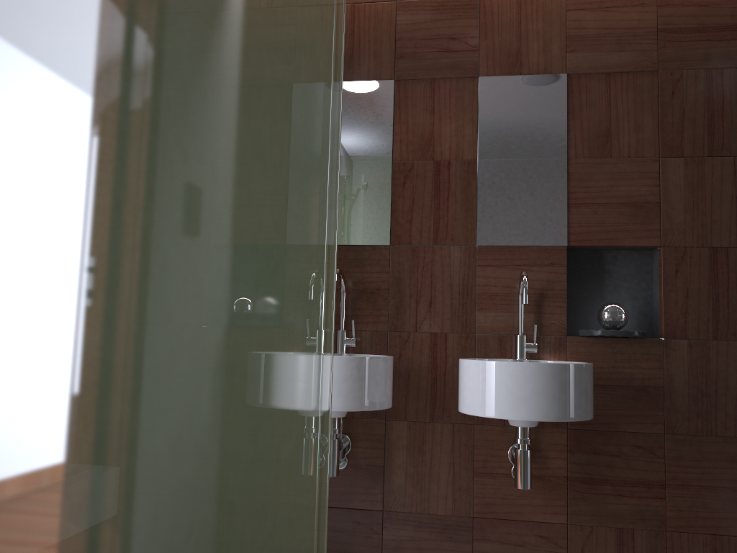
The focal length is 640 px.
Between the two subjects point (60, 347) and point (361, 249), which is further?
point (361, 249)

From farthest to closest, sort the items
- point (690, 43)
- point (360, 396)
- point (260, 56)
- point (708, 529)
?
point (690, 43) > point (708, 529) > point (360, 396) > point (260, 56)

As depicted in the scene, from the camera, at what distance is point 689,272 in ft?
7.19

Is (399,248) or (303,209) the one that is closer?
(303,209)

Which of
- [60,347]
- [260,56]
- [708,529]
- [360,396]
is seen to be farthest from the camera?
[708,529]

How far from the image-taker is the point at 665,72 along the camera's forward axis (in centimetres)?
228

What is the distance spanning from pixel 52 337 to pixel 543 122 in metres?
2.26

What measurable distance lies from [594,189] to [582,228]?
0.48 feet

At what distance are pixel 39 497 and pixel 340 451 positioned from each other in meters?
2.10

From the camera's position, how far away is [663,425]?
215 cm

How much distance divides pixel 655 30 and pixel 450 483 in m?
1.78

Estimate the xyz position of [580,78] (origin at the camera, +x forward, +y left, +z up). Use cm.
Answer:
(232, -77, 72)

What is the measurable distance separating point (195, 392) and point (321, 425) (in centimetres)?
38

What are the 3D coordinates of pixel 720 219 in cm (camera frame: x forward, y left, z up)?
(219, -121, 20)

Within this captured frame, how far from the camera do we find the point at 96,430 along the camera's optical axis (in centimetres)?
31

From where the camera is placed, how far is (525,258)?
2.28 meters

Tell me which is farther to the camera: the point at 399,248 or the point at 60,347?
the point at 399,248

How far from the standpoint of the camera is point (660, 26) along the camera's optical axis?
7.53 feet

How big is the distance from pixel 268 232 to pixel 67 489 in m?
0.32

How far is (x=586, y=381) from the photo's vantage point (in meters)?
1.89

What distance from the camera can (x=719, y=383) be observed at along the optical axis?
2139mm

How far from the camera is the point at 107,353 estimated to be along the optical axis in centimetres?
32

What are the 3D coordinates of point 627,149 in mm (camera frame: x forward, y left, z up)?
(2269, -920, 452)
